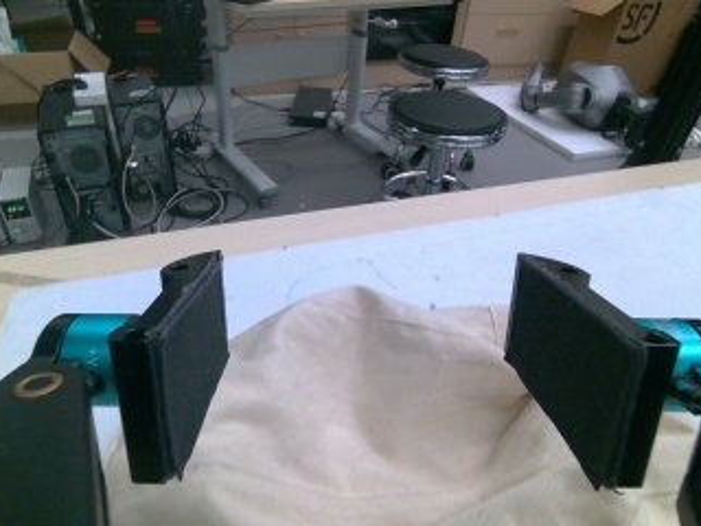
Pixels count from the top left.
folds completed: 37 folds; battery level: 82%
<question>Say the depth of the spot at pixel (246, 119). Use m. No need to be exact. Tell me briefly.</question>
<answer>It's roughly 2.2 m from the lens.</answer>
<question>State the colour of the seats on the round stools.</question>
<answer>The stool seats are black.</answer>
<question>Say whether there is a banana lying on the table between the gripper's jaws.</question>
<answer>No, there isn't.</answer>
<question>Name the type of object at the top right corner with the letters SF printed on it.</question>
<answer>A cardboard box</answer>
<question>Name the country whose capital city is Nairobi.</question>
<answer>Kenya</answer>
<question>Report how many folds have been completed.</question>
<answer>37 folds</answer>
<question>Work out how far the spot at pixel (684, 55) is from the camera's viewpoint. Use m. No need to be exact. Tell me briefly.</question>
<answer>Maybe 1.3 m.</answer>
